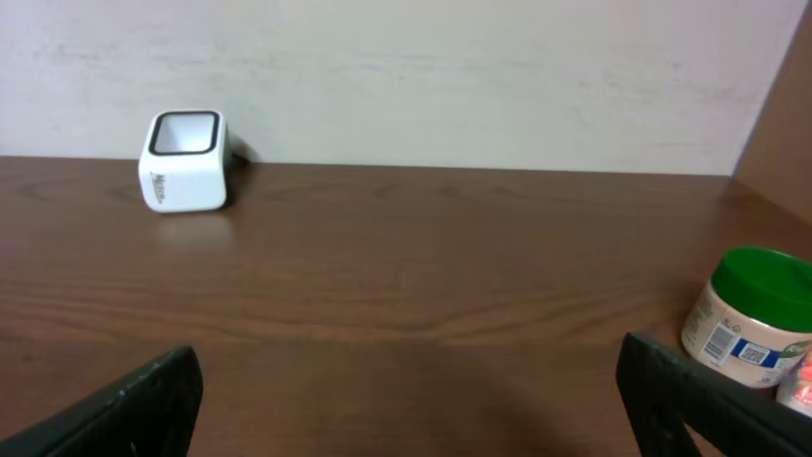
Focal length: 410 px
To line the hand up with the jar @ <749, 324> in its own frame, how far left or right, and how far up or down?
22.7 cm to the right / 9.8 cm down.

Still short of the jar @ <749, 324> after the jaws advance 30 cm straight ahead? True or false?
False.

